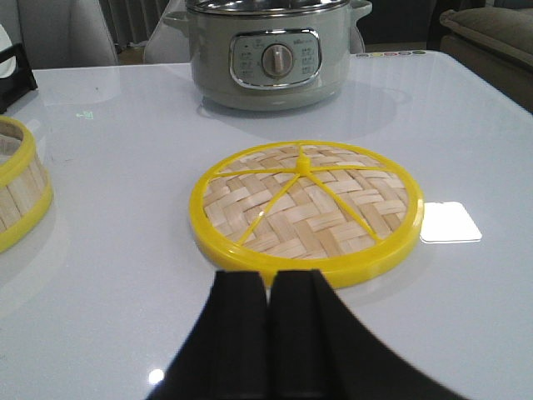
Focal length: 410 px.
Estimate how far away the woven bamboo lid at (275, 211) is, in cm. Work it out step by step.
True size ≈ 20.8 cm
Endpoints: (190, 207), (422, 218)
Apparent size = √((422 − 190)² + (218 − 207)²) = 232 px
Depth = focal length × true size / apparent size = 410 × 20.8 / 232 = 36.8 cm
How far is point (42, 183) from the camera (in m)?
0.42
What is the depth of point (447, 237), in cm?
36.6
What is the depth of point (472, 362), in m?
0.27
